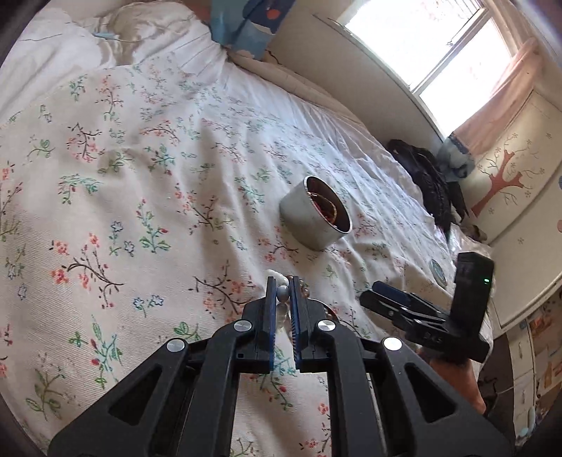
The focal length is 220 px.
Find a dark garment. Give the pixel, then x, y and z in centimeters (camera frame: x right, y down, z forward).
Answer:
(432, 182), at (81.2, -24.6, 92.2)

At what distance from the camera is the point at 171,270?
160 millimetres

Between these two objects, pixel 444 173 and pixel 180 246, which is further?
pixel 444 173

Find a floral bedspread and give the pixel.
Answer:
(123,175)

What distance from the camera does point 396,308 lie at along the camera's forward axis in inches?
7.21

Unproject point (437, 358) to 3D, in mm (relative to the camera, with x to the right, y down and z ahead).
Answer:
(177, 145, 160)

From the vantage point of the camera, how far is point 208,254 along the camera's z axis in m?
0.192

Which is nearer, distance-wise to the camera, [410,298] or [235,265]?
[235,265]

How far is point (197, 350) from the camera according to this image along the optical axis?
0.220 ft

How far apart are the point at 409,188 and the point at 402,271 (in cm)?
70.6

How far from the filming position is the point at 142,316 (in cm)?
11.8

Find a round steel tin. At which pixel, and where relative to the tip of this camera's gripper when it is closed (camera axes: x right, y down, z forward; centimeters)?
(314, 219), offset (4.4, -4.6, 13.1)

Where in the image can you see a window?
(438, 45)

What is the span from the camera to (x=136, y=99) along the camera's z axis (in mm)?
237

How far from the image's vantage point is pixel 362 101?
986 millimetres

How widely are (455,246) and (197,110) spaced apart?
117.3cm

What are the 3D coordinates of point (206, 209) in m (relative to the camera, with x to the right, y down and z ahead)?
(-0.079, -0.021, 0.224)

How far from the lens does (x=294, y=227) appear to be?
10.97 inches

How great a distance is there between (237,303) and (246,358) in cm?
10.3

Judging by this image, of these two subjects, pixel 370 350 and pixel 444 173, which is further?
pixel 444 173

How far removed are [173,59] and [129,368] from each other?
59.3cm
